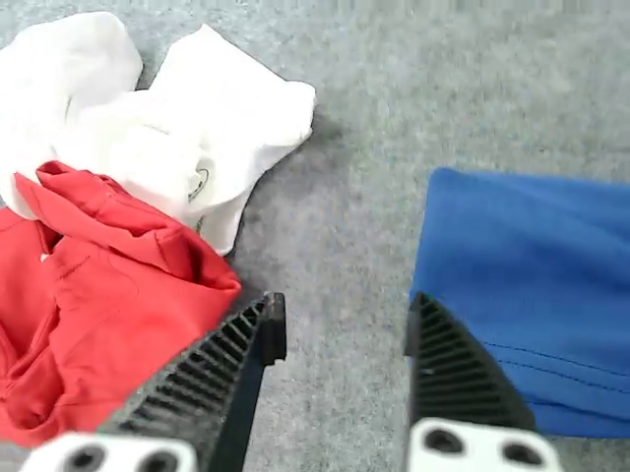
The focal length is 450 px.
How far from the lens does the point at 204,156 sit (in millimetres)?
258

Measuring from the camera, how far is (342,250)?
0.791 ft

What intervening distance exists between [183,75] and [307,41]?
0.087m

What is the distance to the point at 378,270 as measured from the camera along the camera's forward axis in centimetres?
23.3

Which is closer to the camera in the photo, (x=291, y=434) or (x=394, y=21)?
(x=291, y=434)

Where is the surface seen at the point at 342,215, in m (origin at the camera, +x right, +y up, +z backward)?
(0.021, 0.009, -0.246)

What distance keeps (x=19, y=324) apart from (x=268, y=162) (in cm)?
17.6

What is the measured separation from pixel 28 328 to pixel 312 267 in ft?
0.570

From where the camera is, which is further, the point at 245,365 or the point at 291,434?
the point at 291,434

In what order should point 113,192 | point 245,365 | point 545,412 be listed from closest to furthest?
point 245,365
point 545,412
point 113,192

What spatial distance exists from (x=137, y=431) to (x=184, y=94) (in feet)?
0.826

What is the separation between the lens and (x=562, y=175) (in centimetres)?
22.1

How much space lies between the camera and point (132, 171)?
0.784 ft

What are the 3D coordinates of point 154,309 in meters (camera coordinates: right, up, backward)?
(-0.081, -0.042, -0.243)

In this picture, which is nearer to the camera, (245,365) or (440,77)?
(245,365)

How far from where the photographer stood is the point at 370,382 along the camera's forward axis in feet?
0.726

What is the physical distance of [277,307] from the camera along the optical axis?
0.415 ft

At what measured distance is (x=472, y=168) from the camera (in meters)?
0.234

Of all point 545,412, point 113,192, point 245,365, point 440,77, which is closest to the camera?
point 245,365

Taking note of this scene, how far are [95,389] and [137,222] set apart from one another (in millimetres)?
104

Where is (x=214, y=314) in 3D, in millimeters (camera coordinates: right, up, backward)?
(-45, -40, -220)

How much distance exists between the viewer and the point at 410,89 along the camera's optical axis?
0.254m

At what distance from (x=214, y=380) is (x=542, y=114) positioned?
218 millimetres
